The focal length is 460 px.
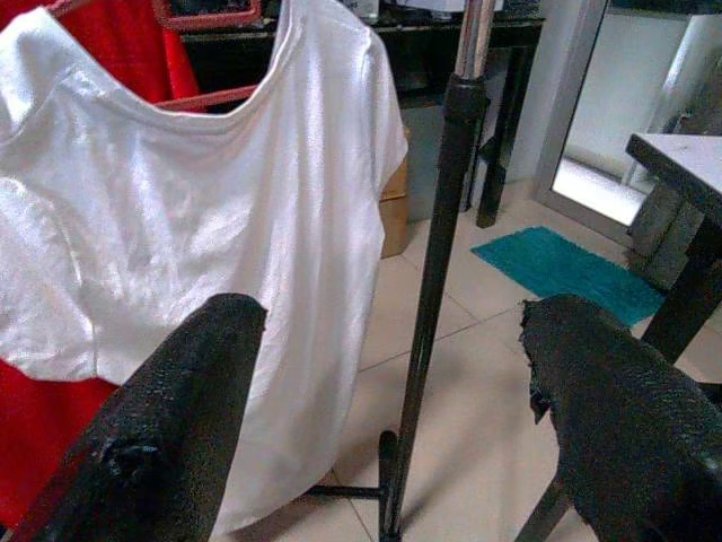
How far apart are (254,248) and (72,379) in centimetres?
17.8

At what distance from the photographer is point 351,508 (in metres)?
0.841

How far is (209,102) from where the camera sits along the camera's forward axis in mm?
346

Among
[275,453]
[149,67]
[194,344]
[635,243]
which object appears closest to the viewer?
[194,344]

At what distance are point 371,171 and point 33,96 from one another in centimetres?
30.2

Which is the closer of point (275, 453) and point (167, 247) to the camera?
point (167, 247)

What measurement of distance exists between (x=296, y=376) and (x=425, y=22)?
973mm

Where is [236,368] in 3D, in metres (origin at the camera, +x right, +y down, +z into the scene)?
(-0.023, 0.018, 0.083)

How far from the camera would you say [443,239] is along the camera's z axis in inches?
16.25

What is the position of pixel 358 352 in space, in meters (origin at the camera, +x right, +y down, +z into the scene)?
(-0.005, 0.114, 0.617)

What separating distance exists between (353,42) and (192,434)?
1.371 feet

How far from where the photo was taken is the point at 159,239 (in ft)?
1.192

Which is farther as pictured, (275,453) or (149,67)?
(275,453)

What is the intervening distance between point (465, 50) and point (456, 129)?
0.056 metres

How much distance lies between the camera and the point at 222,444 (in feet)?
0.248

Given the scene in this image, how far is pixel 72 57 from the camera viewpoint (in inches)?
10.94

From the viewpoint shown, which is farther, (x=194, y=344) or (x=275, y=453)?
(x=275, y=453)

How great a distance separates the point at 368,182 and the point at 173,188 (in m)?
0.211

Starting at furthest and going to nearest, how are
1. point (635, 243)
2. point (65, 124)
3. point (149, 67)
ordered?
point (635, 243), point (149, 67), point (65, 124)

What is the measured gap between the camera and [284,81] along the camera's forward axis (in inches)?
14.96

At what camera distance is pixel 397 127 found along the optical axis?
49.6 centimetres

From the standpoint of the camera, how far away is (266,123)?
38.1 centimetres

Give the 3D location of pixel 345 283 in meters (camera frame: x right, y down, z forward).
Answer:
(-0.019, 0.019, 0.543)
